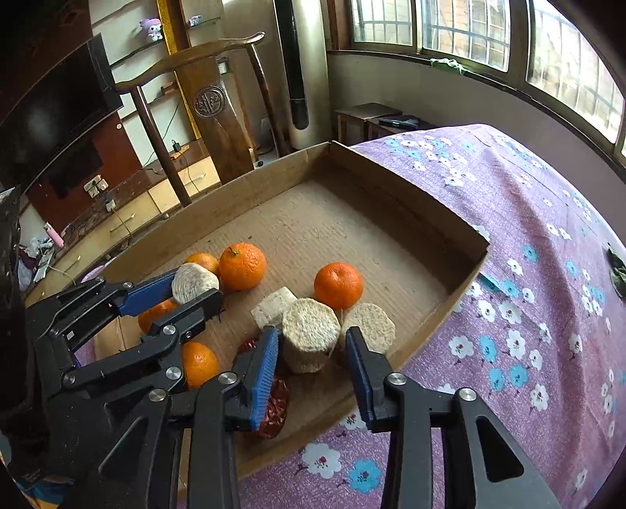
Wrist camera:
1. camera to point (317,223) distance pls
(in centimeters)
Somewhere near 22.3 centimeters.
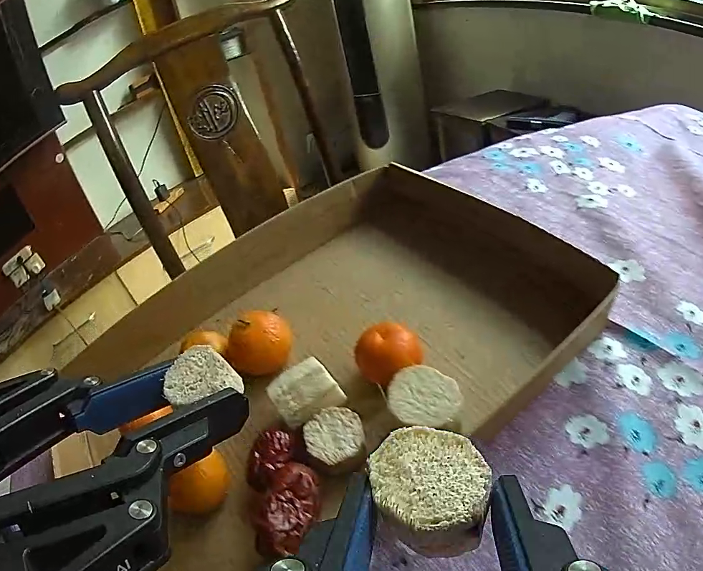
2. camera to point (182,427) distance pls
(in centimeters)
Somewhere near 13.9 centimeters.
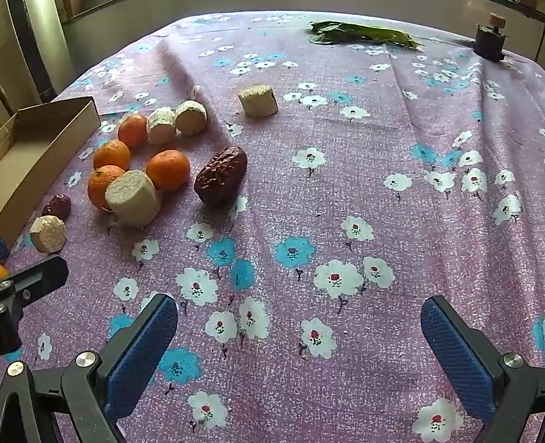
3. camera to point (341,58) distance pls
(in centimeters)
Somewhere near 35.0 centimeters.
